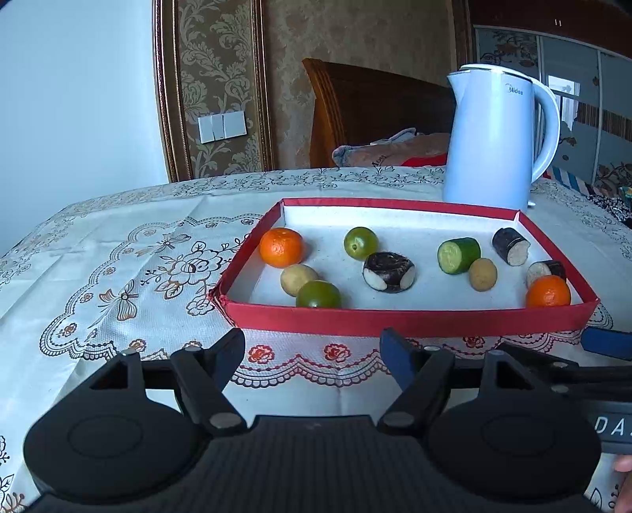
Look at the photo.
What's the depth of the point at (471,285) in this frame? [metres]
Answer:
Roughly 0.233 metres from the viewpoint.
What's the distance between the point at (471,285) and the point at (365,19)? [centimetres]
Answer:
approx 163.2 centimetres
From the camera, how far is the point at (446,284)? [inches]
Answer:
Estimated at 9.7 inches.
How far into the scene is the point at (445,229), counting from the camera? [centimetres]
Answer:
Roughly 33.2 centimetres from the viewpoint.
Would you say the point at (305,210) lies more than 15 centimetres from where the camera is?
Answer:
yes
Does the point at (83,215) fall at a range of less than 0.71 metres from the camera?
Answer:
yes
